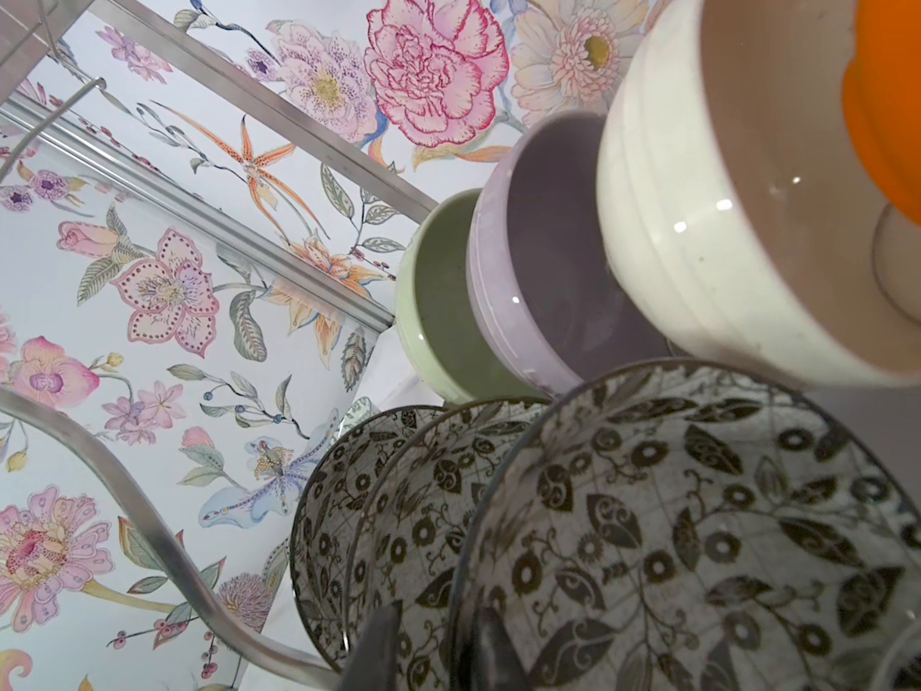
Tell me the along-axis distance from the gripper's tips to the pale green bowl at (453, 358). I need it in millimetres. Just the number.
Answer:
149
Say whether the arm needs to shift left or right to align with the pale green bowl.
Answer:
right
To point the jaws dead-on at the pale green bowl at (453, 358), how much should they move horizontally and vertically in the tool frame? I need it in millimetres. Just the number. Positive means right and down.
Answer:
(15, 27)
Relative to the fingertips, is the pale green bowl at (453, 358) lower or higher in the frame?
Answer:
higher
